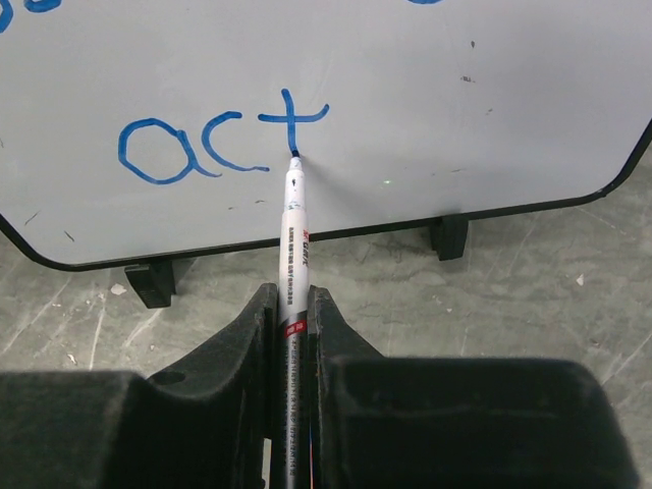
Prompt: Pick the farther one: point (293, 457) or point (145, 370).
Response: Probably point (145, 370).

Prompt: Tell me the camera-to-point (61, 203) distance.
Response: That's 7.5 inches.

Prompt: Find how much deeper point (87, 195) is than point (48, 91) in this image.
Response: That's about 1.5 inches.

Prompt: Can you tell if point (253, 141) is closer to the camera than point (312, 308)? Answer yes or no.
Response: No

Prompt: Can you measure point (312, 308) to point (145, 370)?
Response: My estimate is 6.5 inches.

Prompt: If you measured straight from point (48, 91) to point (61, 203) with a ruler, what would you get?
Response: Roughly 2.2 inches in a straight line.

